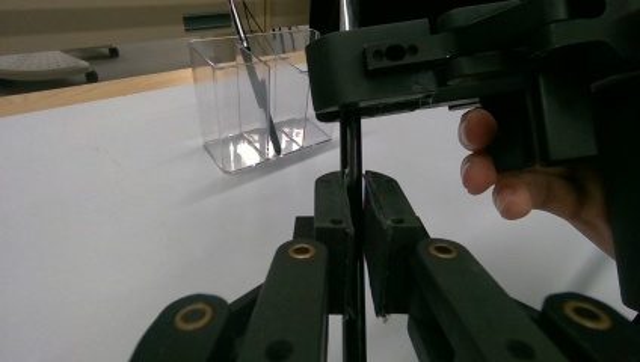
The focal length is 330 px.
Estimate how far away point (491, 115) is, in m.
0.134
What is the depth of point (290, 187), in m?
0.299
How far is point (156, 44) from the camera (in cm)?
204.8
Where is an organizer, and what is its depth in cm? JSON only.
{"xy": [252, 82], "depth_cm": 25.8}
